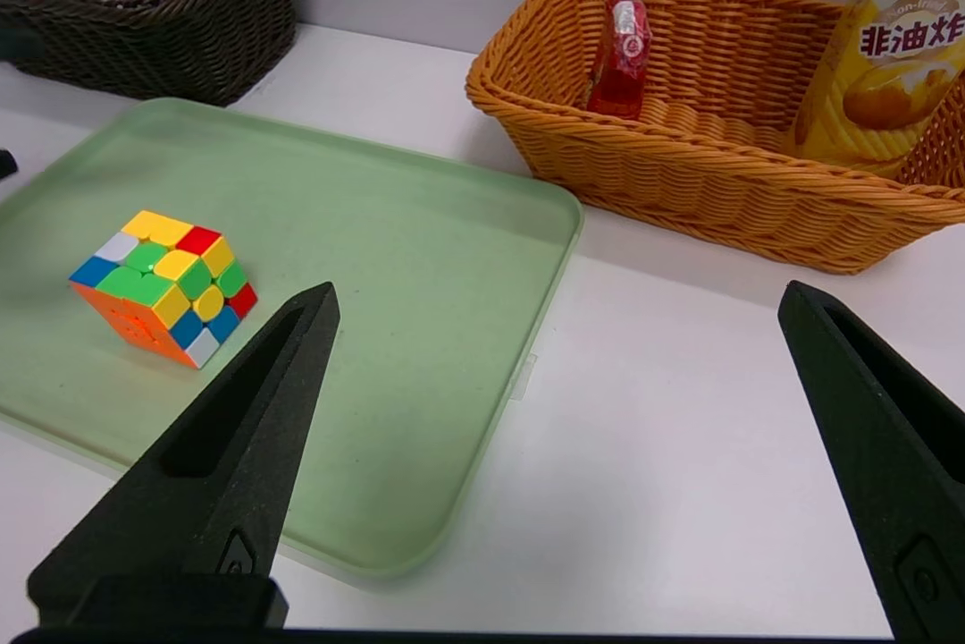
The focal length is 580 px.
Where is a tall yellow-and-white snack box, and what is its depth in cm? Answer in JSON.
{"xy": [892, 76], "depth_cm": 29.0}
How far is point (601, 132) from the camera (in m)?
0.307
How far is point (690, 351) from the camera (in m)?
0.335
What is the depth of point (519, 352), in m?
0.327
